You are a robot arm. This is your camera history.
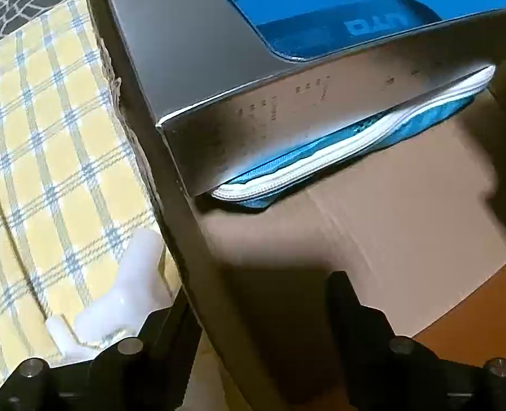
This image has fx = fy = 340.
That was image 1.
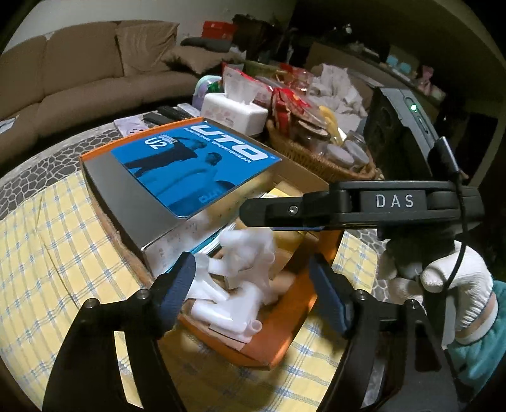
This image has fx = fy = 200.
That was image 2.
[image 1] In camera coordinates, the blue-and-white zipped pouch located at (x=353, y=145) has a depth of 16.2 centimeters.
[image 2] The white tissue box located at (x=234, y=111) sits 45.4 centimeters from the camera.
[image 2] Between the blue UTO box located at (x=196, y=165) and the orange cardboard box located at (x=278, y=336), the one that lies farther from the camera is the blue UTO box.
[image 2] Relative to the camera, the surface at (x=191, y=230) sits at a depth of 17.2 centimeters.
